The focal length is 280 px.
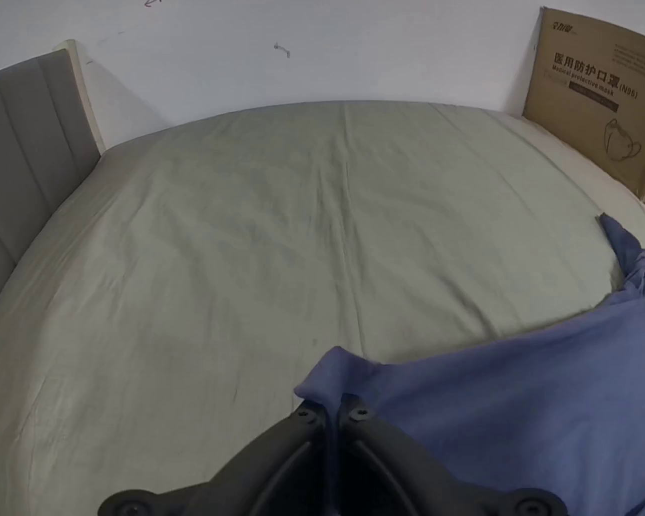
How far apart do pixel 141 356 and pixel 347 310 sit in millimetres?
178

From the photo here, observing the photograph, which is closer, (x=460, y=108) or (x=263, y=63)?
(x=263, y=63)

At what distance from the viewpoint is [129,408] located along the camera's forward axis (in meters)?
0.16

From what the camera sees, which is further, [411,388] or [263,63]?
[263,63]

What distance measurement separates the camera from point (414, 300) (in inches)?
9.07

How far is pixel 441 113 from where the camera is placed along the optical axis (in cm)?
69.4

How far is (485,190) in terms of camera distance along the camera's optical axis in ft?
1.22

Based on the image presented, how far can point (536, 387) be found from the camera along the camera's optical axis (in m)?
0.15

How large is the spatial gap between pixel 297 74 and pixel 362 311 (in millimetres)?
748

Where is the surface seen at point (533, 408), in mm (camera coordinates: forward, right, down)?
(143, 149, 103)

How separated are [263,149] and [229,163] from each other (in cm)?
6.9

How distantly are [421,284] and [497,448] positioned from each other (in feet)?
0.49

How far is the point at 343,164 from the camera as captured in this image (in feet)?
1.39

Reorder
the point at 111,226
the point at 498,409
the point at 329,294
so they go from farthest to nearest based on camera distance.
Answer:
the point at 111,226, the point at 329,294, the point at 498,409

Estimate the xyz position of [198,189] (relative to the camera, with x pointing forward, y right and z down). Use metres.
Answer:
(0.389, -0.183, -0.104)

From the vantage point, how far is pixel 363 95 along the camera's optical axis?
776mm

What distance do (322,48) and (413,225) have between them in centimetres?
66.5

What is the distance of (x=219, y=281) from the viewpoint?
0.831ft

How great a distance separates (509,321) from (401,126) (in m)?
0.51

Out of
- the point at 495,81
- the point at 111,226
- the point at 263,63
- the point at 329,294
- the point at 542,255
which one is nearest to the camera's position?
the point at 329,294

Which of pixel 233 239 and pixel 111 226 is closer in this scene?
pixel 233 239

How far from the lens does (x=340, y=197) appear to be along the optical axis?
0.35 metres

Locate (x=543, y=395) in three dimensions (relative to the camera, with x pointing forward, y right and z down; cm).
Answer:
(14.9, 16.2, 9.8)
